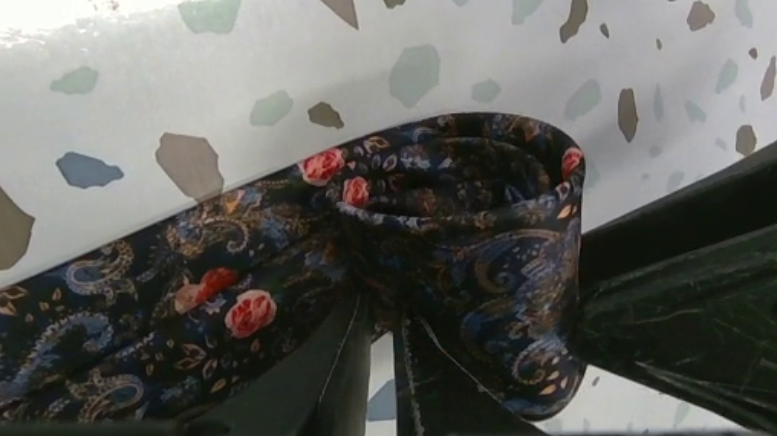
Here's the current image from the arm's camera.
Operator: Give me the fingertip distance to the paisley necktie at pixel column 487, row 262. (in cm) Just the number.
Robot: 4.5
